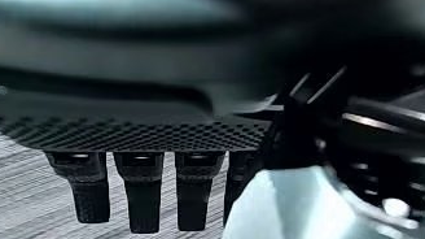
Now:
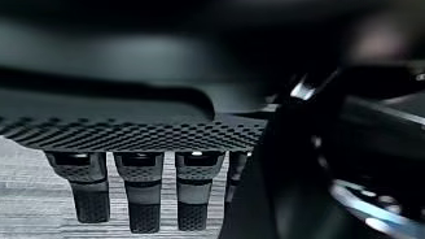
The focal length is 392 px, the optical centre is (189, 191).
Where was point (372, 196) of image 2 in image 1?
on the gripper
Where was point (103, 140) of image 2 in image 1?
on the gripper
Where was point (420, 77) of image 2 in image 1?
on the gripper
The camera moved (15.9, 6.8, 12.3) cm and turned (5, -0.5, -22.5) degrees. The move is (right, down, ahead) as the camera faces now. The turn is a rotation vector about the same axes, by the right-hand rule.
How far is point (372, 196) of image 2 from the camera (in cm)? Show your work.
Same point in image 1: it moves with the camera, so can't triangulate
Depth by eye ≈ 6.2 cm
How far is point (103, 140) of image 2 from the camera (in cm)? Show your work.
Same point in image 1: it moves with the camera, so can't triangulate
Depth by eye ≈ 9.3 cm
